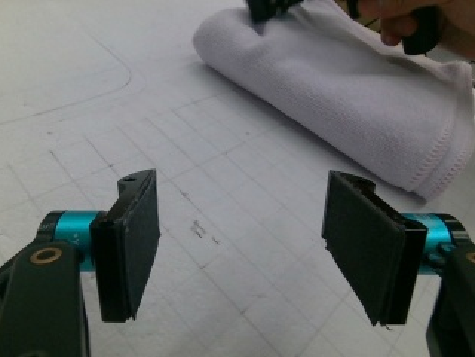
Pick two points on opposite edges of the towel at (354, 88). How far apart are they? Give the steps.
True span ≈ 18.9 cm
Endpoints: (207, 20), (472, 144)
Span in the image = √((472 - 207)² + (144 - 20)²) = 293 px
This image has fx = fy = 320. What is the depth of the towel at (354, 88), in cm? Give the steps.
Distance = focal length · true span / span in the image = 320 · 18.9 / 293 = 20.6 cm
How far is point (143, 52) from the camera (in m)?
0.26
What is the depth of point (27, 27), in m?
0.25
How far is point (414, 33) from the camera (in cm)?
24.5
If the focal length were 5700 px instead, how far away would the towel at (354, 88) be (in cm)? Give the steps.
Distance = focal length · true span / span in the image = 5700 · 18.9 / 293 = 367.7 cm
